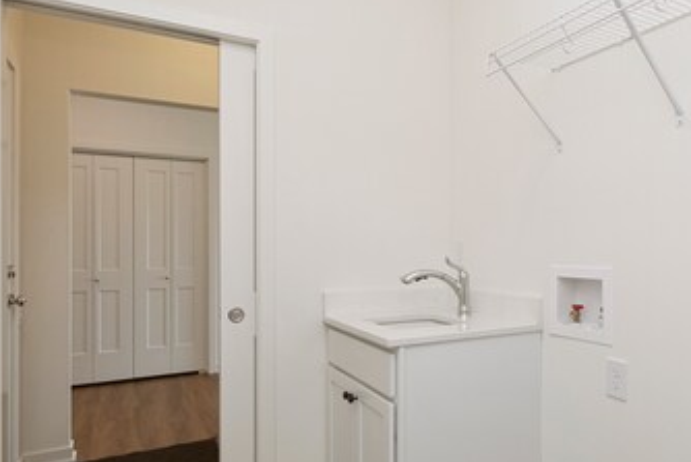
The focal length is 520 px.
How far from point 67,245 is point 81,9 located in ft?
5.20

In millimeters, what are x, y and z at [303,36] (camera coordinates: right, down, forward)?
(-136, -799, 2329)

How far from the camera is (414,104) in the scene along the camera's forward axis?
247 cm

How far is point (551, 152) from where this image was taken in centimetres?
184

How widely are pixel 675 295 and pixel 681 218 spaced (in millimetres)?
220

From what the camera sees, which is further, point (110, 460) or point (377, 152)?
point (110, 460)

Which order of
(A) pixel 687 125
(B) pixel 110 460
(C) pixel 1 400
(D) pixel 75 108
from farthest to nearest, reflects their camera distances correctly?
(D) pixel 75 108, (B) pixel 110 460, (C) pixel 1 400, (A) pixel 687 125

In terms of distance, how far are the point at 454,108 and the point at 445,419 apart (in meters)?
1.48

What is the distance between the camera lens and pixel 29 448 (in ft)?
10.2

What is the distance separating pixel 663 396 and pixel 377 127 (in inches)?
63.4

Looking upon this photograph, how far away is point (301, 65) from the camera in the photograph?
2.31m

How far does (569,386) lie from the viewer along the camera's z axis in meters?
1.69

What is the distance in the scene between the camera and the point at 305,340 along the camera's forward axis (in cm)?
225

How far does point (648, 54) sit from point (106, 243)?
15.0 ft

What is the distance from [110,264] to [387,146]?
10.9ft

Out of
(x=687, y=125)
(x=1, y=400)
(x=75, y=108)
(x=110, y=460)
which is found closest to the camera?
(x=687, y=125)

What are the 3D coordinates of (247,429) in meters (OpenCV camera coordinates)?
(-0.36, 0.80, 2.19)

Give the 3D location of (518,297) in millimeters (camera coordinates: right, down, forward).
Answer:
(694, 263, 1963)

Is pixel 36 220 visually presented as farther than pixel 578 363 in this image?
Yes

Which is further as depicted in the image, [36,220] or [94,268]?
[94,268]

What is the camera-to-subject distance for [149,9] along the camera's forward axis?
2.14 meters

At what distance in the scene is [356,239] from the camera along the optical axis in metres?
2.35

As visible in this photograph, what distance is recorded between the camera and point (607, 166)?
1577 millimetres
